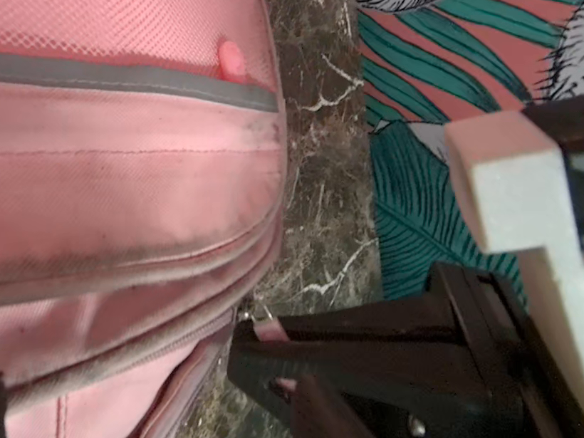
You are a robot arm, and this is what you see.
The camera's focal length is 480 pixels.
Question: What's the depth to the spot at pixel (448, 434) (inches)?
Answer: 7.0 inches.

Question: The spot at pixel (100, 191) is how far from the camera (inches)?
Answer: 5.2 inches.

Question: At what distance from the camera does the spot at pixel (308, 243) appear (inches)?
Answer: 18.8 inches.

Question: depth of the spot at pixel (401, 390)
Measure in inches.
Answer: 7.0 inches.

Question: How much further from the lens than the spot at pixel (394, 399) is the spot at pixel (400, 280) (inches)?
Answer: 21.6 inches.

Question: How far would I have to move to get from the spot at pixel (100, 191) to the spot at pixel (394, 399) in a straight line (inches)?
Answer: 4.4 inches.

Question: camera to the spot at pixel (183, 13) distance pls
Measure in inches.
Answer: 6.6 inches.

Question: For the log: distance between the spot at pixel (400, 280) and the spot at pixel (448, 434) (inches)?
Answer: 21.9 inches.

